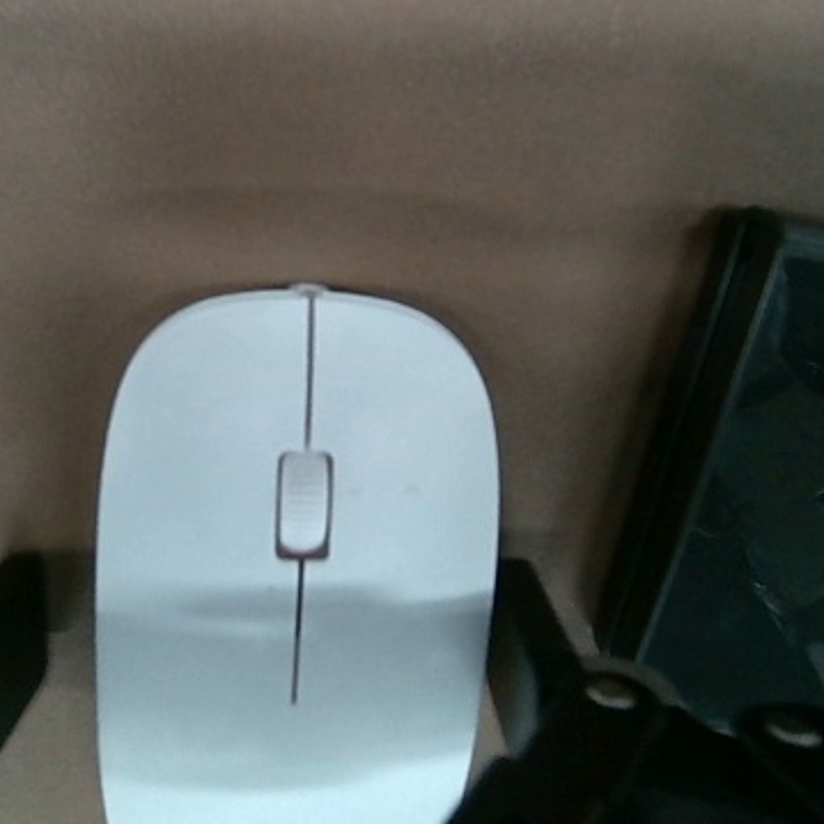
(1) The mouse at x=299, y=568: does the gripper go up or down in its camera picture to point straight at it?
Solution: up
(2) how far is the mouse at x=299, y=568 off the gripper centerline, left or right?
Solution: right by 0.7 centimeters
